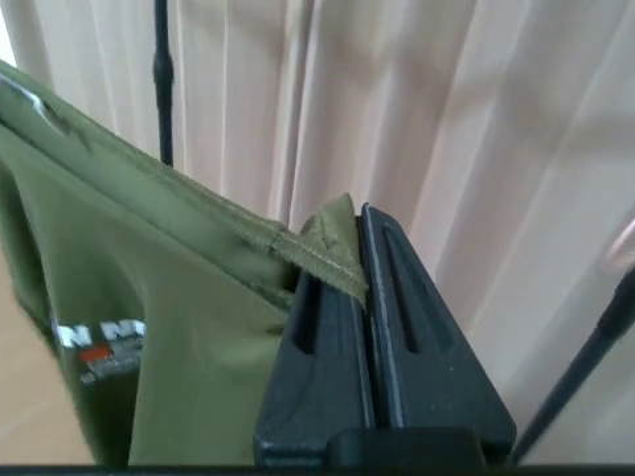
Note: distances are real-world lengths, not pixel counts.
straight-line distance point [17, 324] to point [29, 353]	0.12 metres
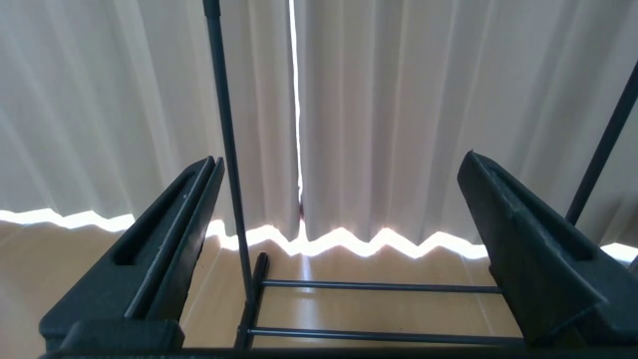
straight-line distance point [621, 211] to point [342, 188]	0.82 metres
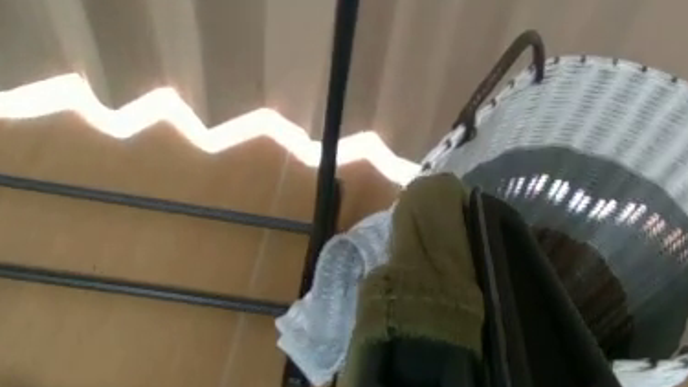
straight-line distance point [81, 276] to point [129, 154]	0.23 metres
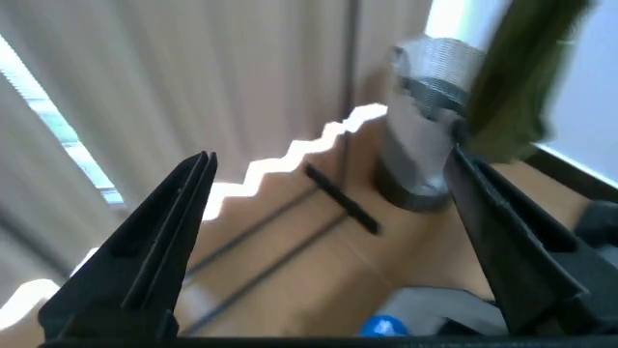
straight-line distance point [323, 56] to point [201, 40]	0.43 metres
